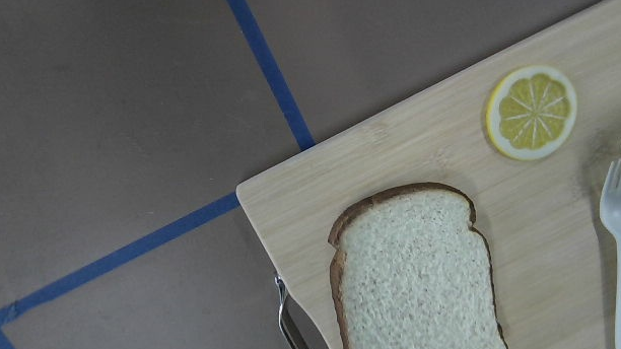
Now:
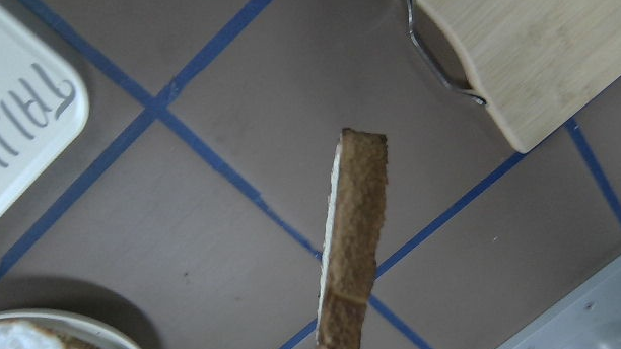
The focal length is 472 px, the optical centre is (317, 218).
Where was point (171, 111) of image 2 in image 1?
[5, 332]
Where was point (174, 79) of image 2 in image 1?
[15, 303]
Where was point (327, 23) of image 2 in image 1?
[194, 289]
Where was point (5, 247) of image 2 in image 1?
out of view
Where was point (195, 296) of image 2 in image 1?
out of view
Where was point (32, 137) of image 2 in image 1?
out of view
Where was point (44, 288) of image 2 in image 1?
out of view
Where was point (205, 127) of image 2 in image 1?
out of view
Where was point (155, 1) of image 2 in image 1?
[17, 229]
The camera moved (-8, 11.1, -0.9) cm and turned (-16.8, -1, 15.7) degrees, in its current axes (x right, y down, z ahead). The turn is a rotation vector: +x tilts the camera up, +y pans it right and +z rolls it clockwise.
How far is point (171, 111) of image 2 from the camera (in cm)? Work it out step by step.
Match in image 1: (5, 332)
Lens distortion: small
Corrected for the turn = (5, 332) rotated by (16.8, 1, -15.7) degrees = (53, 266)
Shift in y = 266 − 111 = 155 px
Pixels from centre = 266 − 218 = 48 px
Depth = (focal length × move down − pixels from centre × move ahead) / shift = (472 × 11.1 − 48 × (-0.9)) / 155 = (5239.2 − (-43.2)) / 155 = 5282.4 / 155 = 34.1 cm
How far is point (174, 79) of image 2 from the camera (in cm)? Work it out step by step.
Match in image 1: (15, 303)
Lens distortion: small
Corrected for the turn = (15, 303) rotated by (16.8, 1, -15.7) degrees = (50, 239)
Shift in y = 239 − 79 = 160 px
Pixels from centre = 239 − 218 = 21 px
Depth = (focal length × move down − pixels from centre × move ahead) / shift = (472 × 11.1 − 21 × (-0.9)) / 160 = (5239.2 − (-18.9)) / 160 = 5258.1 / 160 = 32.9 cm
